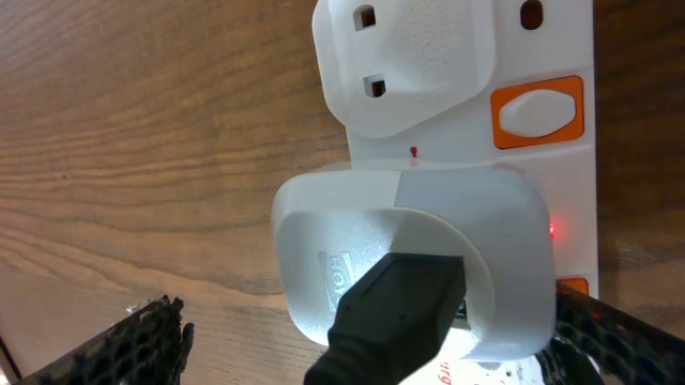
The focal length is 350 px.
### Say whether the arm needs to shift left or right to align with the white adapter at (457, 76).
Right!

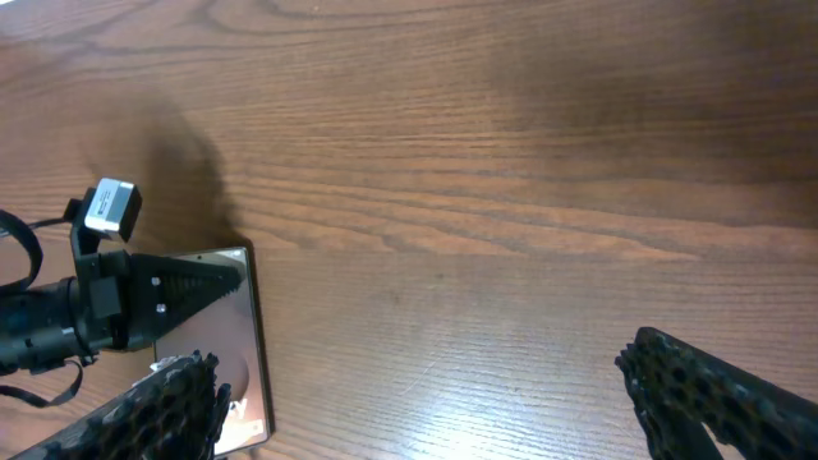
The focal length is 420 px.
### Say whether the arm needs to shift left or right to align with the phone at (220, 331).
Left!

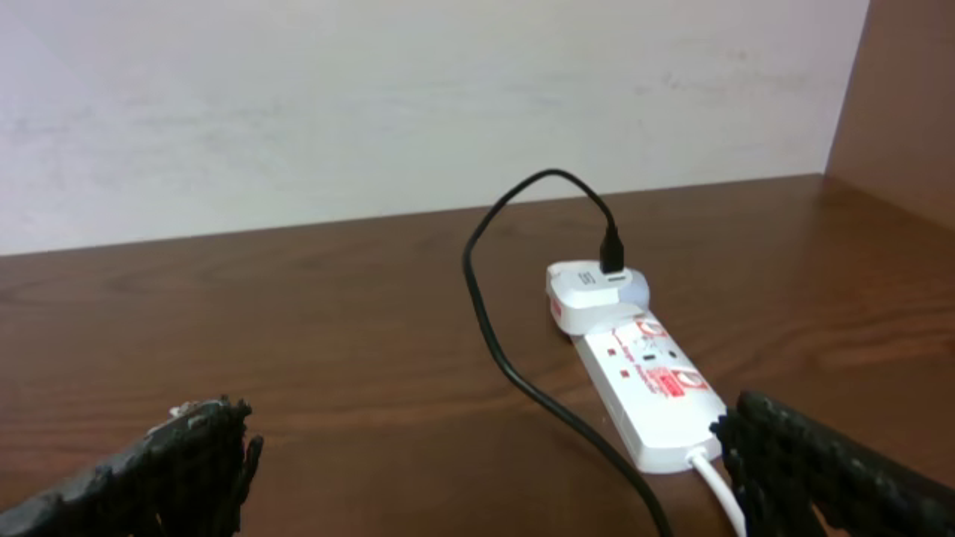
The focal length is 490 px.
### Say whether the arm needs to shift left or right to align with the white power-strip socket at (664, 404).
Right!

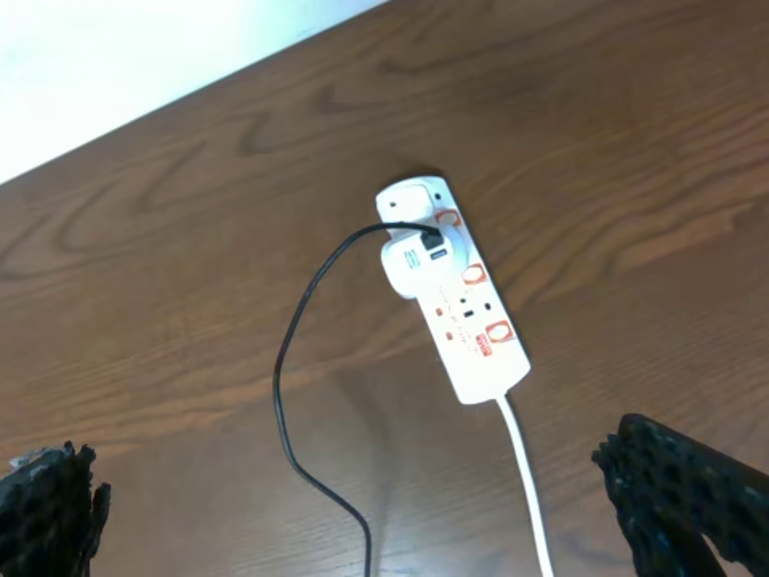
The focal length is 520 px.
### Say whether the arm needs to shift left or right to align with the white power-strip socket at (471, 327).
Right!

